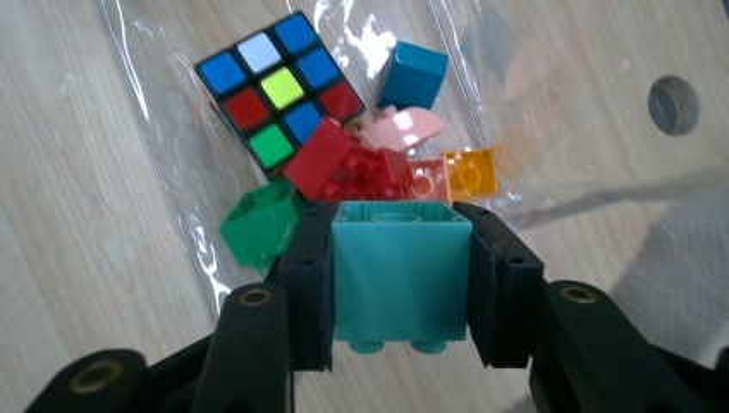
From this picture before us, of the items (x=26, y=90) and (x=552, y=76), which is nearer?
(x=26, y=90)

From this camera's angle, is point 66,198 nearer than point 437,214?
No

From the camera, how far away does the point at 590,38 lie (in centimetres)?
27.8

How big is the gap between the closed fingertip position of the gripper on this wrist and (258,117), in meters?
0.087

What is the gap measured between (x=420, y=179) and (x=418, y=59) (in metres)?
0.067

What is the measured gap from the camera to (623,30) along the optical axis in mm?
285

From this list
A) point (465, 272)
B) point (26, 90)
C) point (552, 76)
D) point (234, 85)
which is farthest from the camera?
point (552, 76)

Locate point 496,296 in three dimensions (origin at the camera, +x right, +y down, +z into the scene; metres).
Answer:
(0.025, 0.017, 0.070)

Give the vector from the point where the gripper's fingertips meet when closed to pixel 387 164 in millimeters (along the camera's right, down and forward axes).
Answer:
(2, -25, 53)

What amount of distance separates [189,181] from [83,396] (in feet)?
0.577

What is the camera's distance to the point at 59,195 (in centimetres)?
19.4

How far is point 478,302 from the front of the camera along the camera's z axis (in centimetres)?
7.8

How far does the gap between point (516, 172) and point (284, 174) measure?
167mm

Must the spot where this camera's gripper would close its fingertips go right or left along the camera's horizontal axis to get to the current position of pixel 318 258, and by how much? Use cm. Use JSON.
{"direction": "left", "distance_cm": 1.7}

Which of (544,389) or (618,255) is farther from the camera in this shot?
(618,255)

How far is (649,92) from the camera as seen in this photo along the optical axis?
287mm

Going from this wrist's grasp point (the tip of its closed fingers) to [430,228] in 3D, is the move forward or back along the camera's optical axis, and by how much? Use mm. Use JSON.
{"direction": "back", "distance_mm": 30}

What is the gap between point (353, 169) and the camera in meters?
0.156

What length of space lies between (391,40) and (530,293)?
0.212 metres

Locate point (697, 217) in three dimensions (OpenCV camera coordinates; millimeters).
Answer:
(261, 9, 291)

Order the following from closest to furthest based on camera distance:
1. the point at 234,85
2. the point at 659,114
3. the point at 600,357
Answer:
the point at 600,357 < the point at 234,85 < the point at 659,114

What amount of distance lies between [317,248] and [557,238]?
0.235 meters

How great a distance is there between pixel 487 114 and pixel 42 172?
0.262m

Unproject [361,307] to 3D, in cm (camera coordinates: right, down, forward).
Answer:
(0.0, 2.3, 8.5)

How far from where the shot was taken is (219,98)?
0.525 ft

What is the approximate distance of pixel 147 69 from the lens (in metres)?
0.207

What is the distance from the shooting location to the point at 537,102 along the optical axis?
0.263 meters
